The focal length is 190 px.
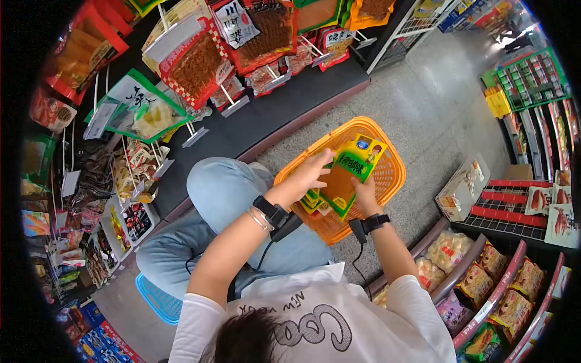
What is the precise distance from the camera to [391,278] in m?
0.376

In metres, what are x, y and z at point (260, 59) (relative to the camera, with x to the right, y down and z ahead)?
(-0.107, -0.304, 0.386)

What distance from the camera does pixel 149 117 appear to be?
297 millimetres

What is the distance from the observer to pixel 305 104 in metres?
0.801

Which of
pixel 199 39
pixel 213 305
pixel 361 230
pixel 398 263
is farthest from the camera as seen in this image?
pixel 361 230

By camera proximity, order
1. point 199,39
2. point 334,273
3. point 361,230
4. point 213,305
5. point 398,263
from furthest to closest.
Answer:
point 361,230 → point 334,273 → point 398,263 → point 199,39 → point 213,305

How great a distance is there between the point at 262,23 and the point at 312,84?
1.661ft

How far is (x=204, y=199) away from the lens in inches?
14.32

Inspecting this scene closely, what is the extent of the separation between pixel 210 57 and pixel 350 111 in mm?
729

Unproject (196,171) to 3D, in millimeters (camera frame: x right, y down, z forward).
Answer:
(-237, -23, 365)

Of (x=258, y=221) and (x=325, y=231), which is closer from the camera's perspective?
(x=258, y=221)

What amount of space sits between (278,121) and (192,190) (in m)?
0.562

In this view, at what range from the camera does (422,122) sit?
922mm

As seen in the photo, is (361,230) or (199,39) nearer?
(199,39)

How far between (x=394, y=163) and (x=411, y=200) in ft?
1.368

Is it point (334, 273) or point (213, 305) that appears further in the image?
point (334, 273)

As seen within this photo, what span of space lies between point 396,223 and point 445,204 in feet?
1.007

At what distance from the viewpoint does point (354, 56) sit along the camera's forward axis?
74.1cm

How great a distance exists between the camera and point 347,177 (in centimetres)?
56.1

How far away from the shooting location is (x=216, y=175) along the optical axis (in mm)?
371

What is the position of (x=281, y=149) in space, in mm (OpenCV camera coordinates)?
(-102, -148, 850)

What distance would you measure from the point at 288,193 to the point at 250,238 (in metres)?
0.104

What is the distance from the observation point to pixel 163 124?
35.9 centimetres
